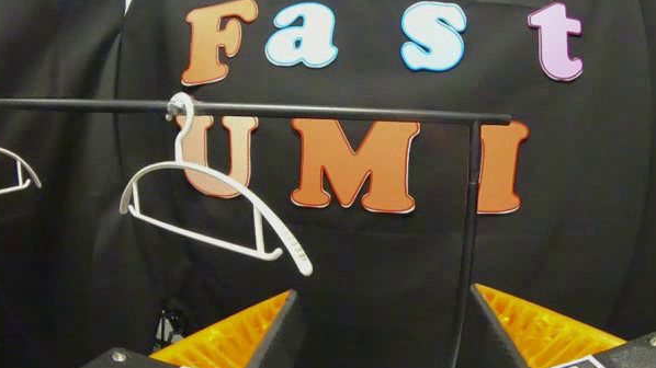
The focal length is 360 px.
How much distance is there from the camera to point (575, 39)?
84.1 centimetres

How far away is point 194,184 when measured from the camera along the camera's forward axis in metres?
1.24

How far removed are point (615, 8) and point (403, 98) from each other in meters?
0.91

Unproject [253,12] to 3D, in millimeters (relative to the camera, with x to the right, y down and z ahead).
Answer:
(-285, -672, 1082)

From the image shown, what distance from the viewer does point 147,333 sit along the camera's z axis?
1.31 meters

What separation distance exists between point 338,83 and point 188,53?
0.61 m

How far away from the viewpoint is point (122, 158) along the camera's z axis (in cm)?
125.6

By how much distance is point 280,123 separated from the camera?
3.606 feet

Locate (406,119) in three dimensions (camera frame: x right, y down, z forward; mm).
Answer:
(107, -99, 463)

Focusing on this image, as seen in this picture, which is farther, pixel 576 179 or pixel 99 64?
pixel 99 64

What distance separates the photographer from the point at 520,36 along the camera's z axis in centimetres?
88.3

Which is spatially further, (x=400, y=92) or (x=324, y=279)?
(x=324, y=279)

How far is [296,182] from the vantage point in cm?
112.4

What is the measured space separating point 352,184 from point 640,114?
1037mm

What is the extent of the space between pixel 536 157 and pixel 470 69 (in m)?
0.38

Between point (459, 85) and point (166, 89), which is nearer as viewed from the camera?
point (459, 85)

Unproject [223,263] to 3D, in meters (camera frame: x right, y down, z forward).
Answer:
(-0.414, 0.362, 1.304)

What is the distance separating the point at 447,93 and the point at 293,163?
54.1 centimetres

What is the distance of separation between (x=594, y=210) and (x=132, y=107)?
1.27 m

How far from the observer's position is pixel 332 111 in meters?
0.45

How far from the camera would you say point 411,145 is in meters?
1.02
